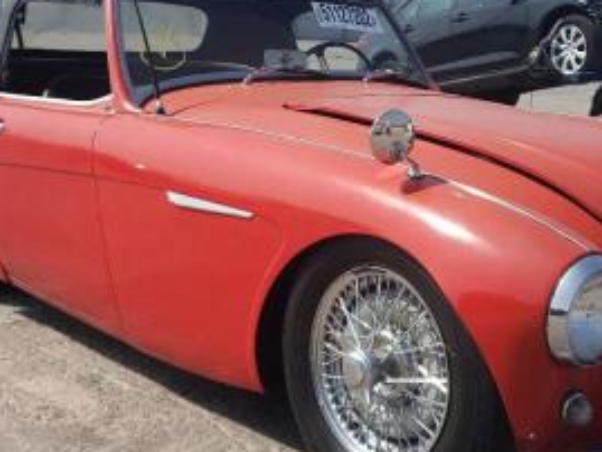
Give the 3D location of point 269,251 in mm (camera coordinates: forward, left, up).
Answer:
(3216, 88, -72)

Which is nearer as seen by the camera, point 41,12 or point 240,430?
point 240,430

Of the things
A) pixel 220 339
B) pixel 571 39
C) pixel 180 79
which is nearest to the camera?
pixel 220 339

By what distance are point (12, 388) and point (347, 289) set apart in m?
1.54

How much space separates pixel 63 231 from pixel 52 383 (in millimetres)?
541

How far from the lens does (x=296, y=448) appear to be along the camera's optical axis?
11.6 ft

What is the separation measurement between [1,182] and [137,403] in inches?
46.7

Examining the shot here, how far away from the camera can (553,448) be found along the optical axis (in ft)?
8.86

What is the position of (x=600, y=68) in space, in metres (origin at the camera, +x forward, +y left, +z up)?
(9.42, -2.57, 1.35)

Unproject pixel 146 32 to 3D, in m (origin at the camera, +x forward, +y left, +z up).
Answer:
(4.22, 0.58, 0.73)

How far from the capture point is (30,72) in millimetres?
5063

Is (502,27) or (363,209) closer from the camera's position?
(363,209)

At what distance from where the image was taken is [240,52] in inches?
173

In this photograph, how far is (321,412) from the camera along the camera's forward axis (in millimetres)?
3196

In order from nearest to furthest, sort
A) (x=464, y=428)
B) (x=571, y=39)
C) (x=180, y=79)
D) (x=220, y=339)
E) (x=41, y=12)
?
1. (x=464, y=428)
2. (x=220, y=339)
3. (x=180, y=79)
4. (x=41, y=12)
5. (x=571, y=39)

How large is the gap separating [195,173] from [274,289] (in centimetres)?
48

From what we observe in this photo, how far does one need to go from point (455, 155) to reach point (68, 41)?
245cm

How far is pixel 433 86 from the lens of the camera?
4.66 m

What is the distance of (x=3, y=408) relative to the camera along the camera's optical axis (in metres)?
3.86

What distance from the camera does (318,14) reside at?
4.62m

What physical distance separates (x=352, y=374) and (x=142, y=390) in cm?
120

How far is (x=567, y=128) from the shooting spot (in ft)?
11.8

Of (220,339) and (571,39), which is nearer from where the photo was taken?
(220,339)
